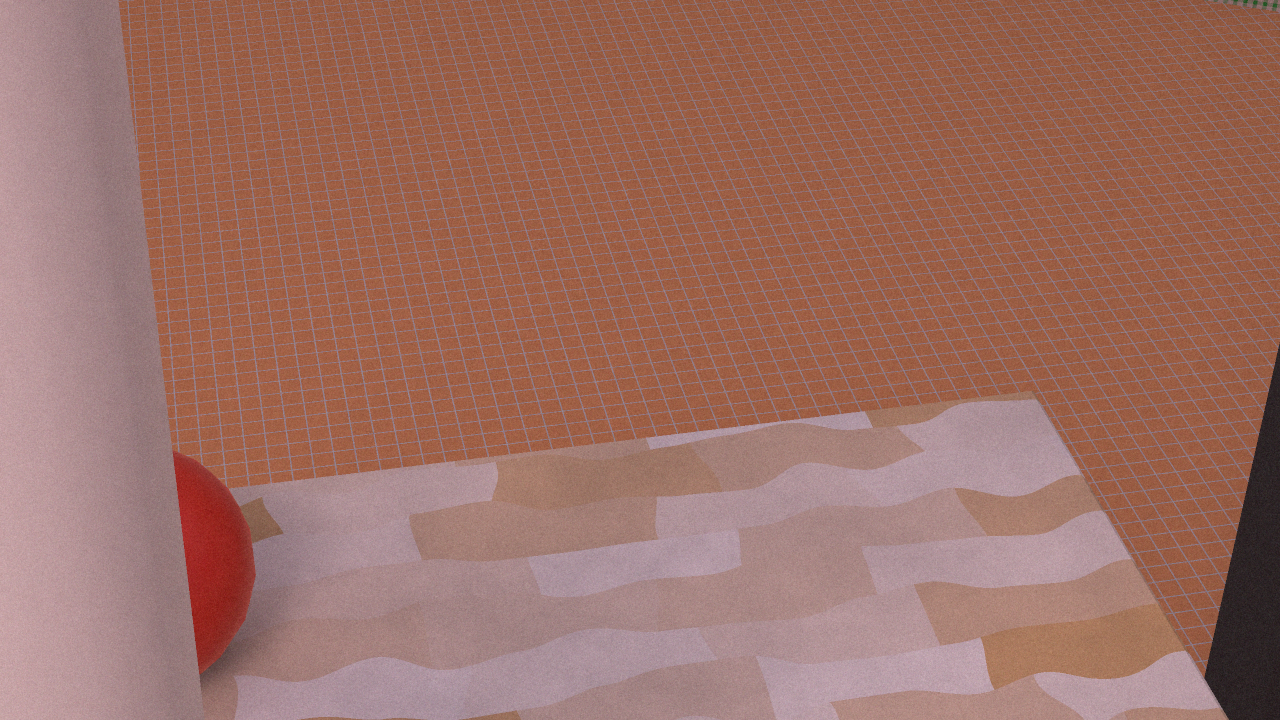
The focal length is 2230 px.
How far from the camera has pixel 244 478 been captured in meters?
1.988

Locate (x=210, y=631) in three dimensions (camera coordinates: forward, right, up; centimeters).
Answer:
(67.8, -13.1, -8.3)

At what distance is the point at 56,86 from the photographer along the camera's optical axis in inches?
11.01

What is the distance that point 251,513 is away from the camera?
2.558 ft

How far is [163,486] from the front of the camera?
1.096ft

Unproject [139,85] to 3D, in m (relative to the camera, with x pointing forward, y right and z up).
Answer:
(2.562, -0.576, 0.316)

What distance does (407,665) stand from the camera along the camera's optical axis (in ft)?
2.360

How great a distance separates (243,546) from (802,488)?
8.24 inches

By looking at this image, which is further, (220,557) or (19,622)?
(220,557)

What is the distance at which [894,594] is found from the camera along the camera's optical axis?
750 millimetres

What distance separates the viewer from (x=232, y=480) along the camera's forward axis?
6.512ft

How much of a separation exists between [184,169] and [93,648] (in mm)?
2141

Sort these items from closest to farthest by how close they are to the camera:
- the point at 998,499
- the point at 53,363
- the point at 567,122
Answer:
the point at 53,363, the point at 998,499, the point at 567,122

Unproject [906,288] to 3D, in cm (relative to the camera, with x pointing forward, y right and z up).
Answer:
(224.7, 26.9, 7.2)

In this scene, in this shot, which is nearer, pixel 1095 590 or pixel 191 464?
pixel 191 464

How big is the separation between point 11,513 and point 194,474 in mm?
386

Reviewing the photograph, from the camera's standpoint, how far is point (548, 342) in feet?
7.095

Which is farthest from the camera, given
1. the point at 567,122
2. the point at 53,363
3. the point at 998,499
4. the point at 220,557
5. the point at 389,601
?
the point at 567,122

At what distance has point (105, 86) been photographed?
0.291 meters

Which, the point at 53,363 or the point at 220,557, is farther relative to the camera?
the point at 220,557

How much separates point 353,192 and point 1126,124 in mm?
873

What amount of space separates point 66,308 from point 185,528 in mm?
384

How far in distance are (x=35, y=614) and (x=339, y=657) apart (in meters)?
0.409
